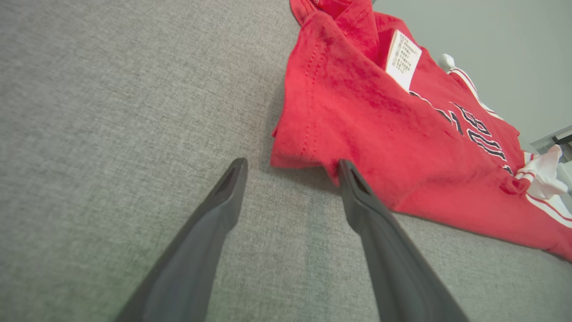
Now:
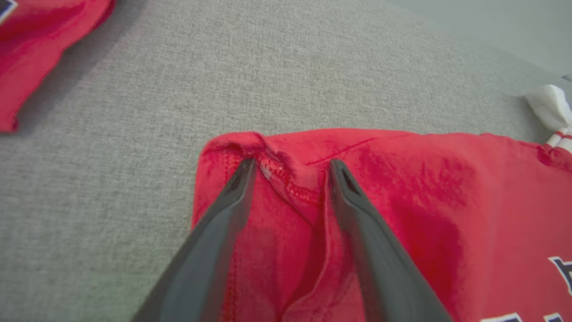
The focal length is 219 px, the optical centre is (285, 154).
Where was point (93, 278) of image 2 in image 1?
[233, 49]
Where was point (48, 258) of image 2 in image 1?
[211, 32]
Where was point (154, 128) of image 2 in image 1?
[264, 12]
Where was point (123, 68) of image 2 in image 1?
out of view
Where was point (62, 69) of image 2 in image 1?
out of view
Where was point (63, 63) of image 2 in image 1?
out of view
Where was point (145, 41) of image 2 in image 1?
out of view
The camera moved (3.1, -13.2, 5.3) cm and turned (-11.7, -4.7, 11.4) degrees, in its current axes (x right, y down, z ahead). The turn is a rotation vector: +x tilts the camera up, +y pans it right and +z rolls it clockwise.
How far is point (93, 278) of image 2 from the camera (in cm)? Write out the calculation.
In image 1: (233, 49)
Lens distortion: too large to triangulate
Estimated depth: about 7.5 cm
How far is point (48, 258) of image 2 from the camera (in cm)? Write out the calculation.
In image 1: (211, 32)
Lens distortion: too large to triangulate
Estimated depth: about 7.3 cm
